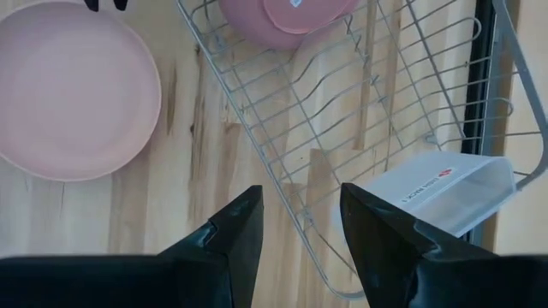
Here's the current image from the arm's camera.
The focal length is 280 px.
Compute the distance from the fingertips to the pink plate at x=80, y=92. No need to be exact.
0.35 m.
